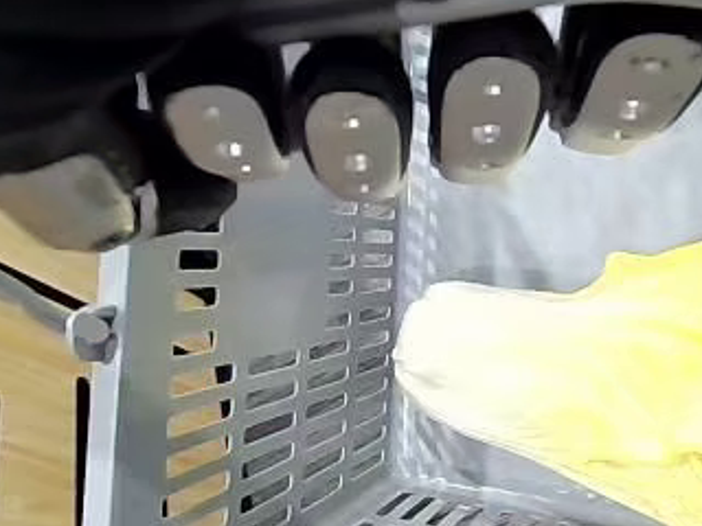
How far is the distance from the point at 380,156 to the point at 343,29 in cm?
2.4

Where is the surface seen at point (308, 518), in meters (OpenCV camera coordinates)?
(-0.019, 0.112, 0.303)

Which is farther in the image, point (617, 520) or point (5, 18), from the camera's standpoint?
point (617, 520)

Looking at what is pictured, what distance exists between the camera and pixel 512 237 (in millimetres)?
331

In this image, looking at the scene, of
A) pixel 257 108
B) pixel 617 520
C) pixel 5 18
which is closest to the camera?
pixel 5 18

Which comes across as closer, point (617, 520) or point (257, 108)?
point (257, 108)

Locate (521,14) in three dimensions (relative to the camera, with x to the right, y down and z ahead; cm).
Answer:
(1.9, -2.8, 7.3)

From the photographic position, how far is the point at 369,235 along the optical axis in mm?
336

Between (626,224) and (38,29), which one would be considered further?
(626,224)

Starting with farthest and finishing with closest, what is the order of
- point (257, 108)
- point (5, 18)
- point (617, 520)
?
1. point (617, 520)
2. point (257, 108)
3. point (5, 18)

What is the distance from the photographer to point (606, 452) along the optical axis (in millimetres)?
277

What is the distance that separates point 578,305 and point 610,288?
0.016m

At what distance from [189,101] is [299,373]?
234 mm

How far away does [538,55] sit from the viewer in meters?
0.075

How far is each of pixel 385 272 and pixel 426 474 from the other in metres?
0.105

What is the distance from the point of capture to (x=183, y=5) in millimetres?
59

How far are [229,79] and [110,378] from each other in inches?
6.90

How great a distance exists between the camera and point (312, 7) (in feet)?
0.210

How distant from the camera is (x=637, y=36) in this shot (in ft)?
0.225

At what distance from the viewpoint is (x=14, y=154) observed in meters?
0.074

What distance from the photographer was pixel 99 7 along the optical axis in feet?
0.184

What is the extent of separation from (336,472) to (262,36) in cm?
28.0

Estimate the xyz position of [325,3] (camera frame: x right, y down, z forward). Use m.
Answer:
(-0.002, -0.026, 0.064)
